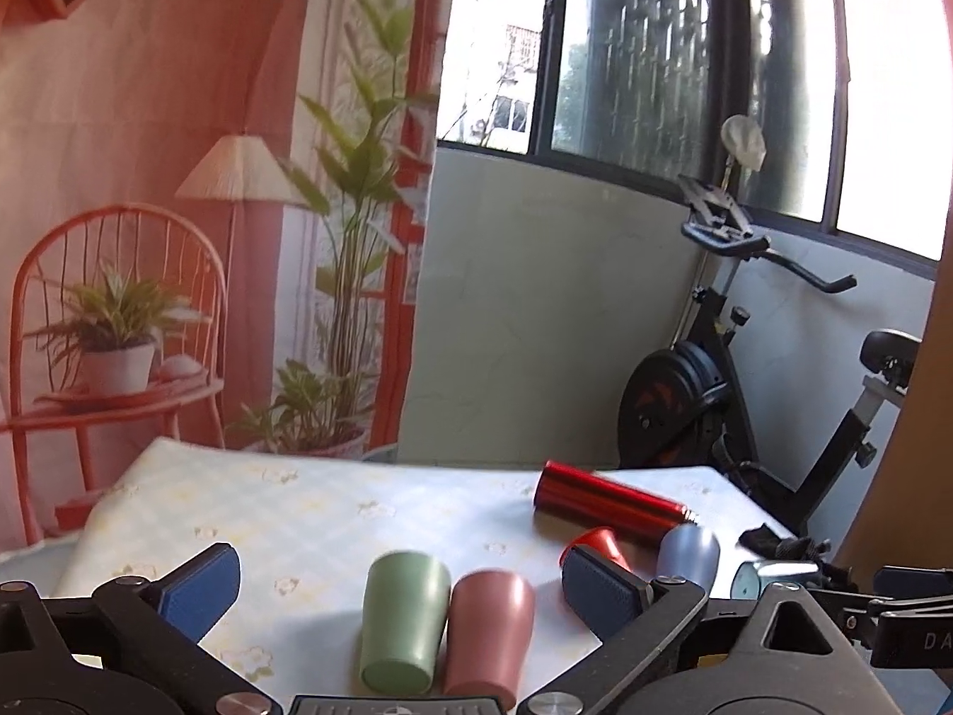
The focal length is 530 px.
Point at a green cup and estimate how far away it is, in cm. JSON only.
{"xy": [407, 583], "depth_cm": 37.9}
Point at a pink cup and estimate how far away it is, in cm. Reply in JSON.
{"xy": [493, 602], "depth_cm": 36.8}
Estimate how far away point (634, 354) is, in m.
1.619
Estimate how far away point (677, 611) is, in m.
0.081
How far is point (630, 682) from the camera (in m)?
0.065
